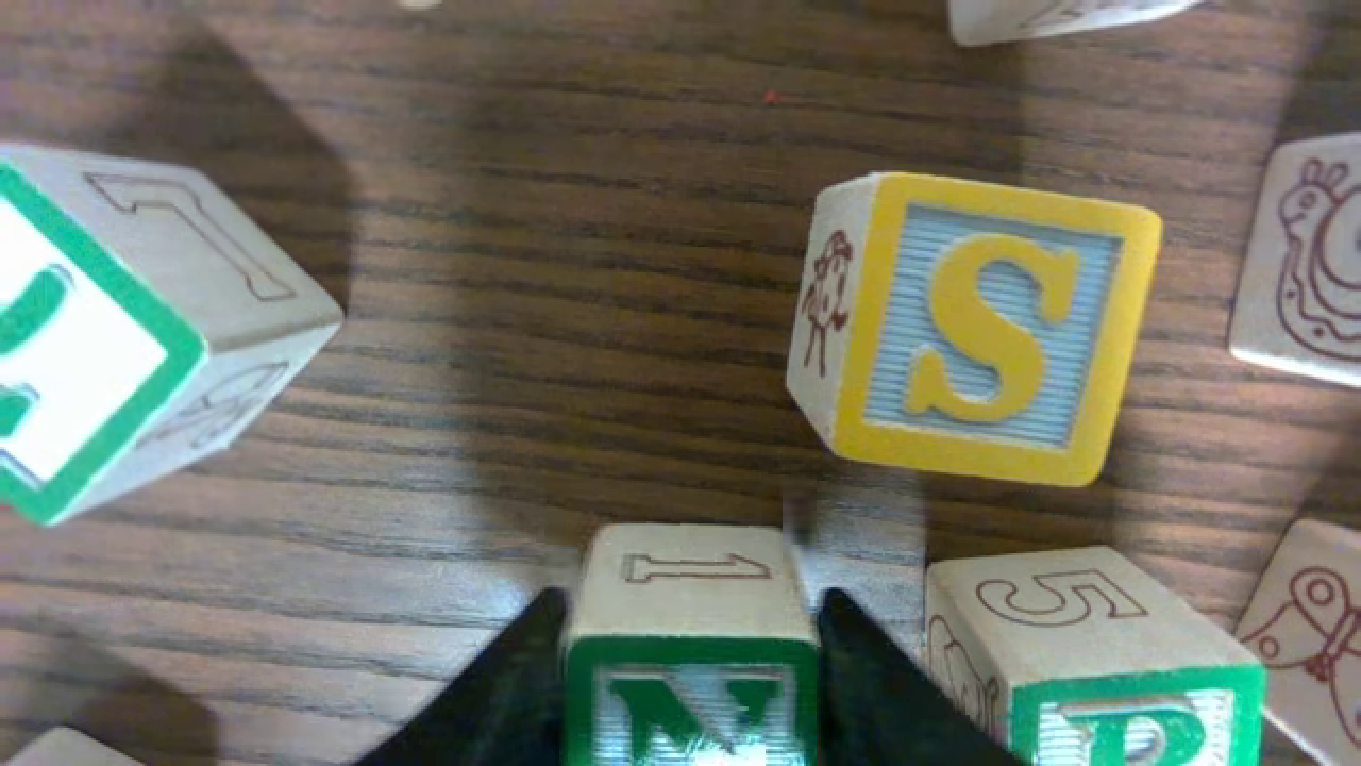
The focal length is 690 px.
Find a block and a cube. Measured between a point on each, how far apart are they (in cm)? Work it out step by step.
Block: pixel (975, 288), depth ~ 7.0 cm
Cube: pixel (692, 645), depth ~ 7.5 cm
Gap in the image plane ~ 4.8 cm
Depth gap = 7.5 - 7.0 = 0.5 cm
Straight-line distance = sqrt(gap in the image plane**2 + depth gap**2) = sqrt(4.8**2 + 0.5**2) = 4.8 cm
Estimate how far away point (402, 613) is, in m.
0.110
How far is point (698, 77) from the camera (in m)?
0.094
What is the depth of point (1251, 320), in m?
0.097
